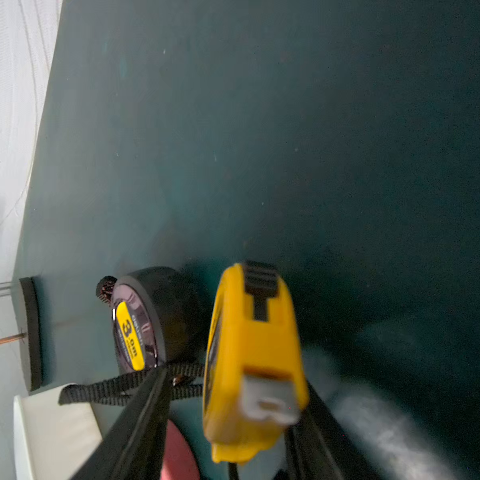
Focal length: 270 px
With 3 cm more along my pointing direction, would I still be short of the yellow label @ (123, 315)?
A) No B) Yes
B
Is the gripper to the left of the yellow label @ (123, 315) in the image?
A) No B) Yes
A
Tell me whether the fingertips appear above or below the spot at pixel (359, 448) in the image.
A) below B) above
B
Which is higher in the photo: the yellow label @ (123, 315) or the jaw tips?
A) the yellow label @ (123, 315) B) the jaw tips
A
